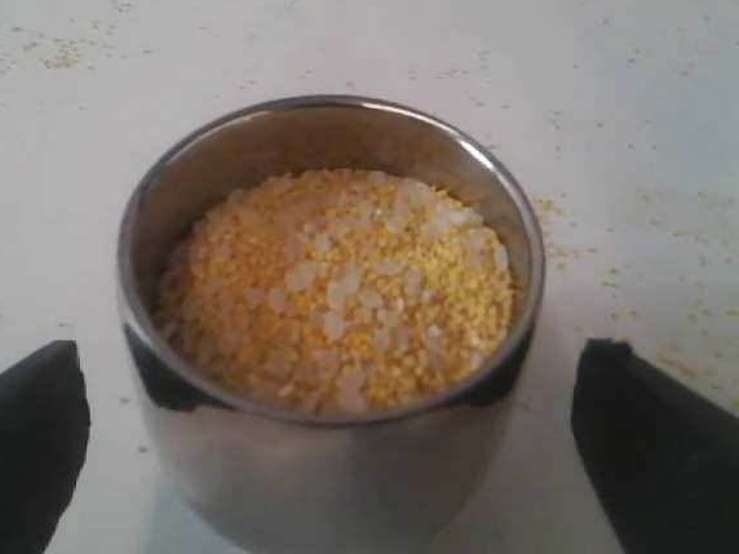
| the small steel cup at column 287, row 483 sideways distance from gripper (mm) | left: 7 |
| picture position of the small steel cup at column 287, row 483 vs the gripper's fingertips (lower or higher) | lower |
